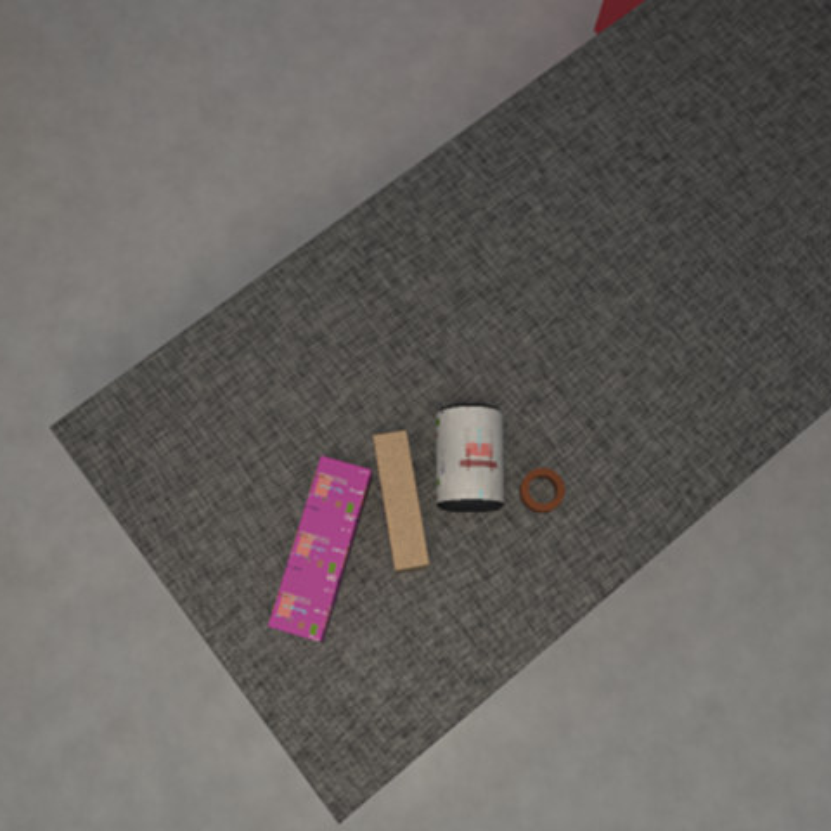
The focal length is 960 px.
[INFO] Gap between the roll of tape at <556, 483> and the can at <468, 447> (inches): 1.0
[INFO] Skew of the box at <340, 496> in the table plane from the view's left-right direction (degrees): 74
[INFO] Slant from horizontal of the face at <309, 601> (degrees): 0
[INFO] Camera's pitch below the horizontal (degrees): 76
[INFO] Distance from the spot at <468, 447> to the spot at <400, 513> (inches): 4.0
